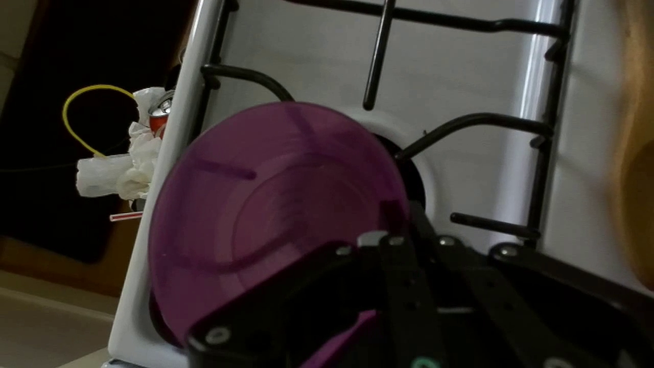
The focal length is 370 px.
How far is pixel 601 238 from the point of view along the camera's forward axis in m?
0.218

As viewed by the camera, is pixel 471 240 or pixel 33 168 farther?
pixel 33 168

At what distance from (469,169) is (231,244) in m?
0.163

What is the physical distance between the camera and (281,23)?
276mm

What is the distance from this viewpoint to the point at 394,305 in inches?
3.50

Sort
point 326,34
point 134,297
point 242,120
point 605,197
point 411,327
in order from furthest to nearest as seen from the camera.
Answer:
point 326,34 > point 134,297 > point 605,197 > point 242,120 > point 411,327

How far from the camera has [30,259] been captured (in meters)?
1.267

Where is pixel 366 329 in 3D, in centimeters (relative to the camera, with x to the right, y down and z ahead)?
(0.9, 3.5, 9.1)

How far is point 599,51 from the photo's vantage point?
231mm

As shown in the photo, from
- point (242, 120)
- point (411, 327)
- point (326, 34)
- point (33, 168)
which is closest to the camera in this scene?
point (411, 327)

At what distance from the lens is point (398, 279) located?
0.325 feet

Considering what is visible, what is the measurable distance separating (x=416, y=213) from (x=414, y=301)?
0.217 ft

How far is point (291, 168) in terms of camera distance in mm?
189

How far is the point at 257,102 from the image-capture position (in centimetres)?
27.0

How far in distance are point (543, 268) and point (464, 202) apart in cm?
14.4

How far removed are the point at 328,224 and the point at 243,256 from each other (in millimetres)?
46

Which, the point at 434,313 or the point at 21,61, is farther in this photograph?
the point at 21,61

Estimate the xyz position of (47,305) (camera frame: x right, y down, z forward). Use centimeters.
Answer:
(-79.1, 34.0, 105.3)

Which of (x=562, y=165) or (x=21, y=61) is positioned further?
(x=21, y=61)

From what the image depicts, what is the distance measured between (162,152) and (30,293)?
1.218 metres

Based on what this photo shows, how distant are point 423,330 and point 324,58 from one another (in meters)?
0.232

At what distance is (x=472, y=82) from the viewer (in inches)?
10.29

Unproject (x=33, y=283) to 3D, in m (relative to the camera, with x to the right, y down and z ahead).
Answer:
(-0.945, 0.317, 1.200)
